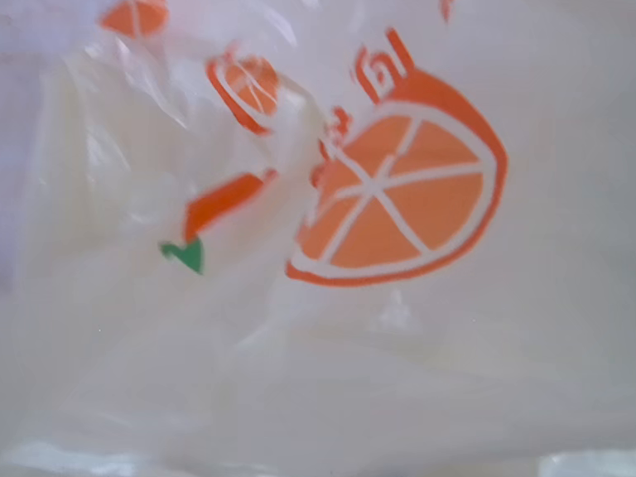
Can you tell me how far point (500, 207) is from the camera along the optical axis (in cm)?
23.0

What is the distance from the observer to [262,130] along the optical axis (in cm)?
27.8

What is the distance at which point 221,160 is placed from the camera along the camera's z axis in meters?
0.286

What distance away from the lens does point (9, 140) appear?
0.388 metres

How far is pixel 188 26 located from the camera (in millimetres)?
302

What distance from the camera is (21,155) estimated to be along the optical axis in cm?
38.0

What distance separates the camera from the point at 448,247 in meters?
0.236

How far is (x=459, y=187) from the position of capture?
234 millimetres

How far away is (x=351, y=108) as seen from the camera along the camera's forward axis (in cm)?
25.8
